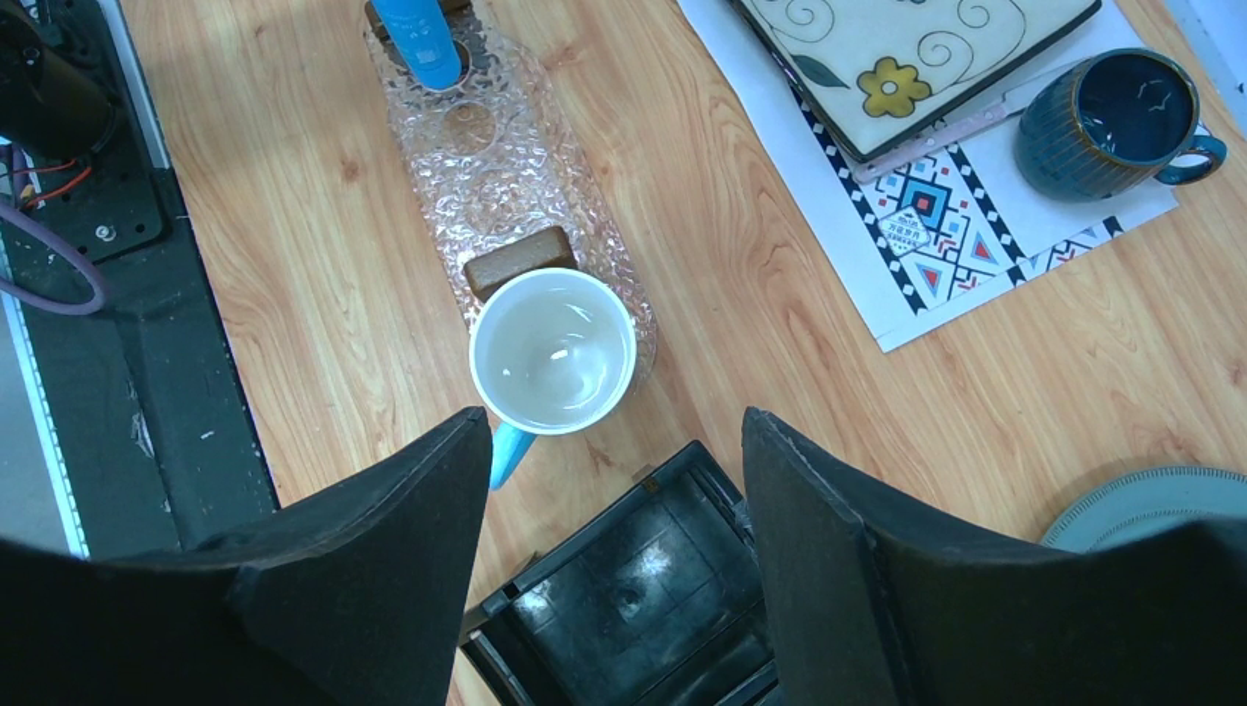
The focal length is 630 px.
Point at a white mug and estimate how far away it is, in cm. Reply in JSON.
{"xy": [552, 349], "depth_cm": 36.8}
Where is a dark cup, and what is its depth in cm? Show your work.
Location: (1110, 121)
Opposite edges: (1102, 55), (1127, 188)
Span in the image = √((1127 - 1102)² + (188 - 55)²) = 135 px
Physical span ≈ 8.3 cm
Depth = focal length × physical span / span in the image = 630 × 8.3 / 135 = 38.7 cm
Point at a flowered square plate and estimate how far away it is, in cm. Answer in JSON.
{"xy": [885, 59], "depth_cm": 43.4}
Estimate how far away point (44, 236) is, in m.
0.406
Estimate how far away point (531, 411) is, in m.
0.322
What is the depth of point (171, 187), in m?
0.436
